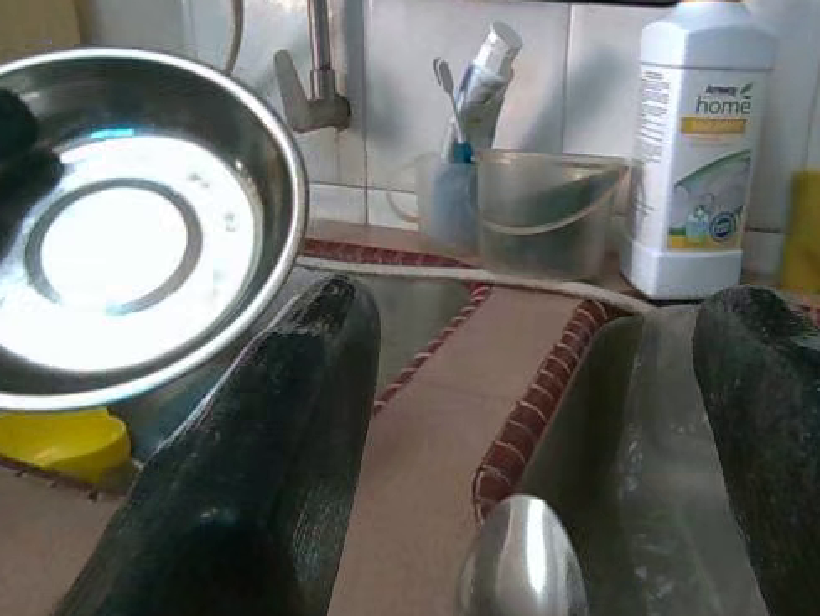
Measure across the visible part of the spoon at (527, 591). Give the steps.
Real span ≈ 4.1 cm
Endpoints: (458, 591), (586, 591)
Apparent span = 586 - 458 = 128 px
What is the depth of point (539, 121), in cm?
58.0
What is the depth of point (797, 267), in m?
0.513
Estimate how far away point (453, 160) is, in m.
0.547
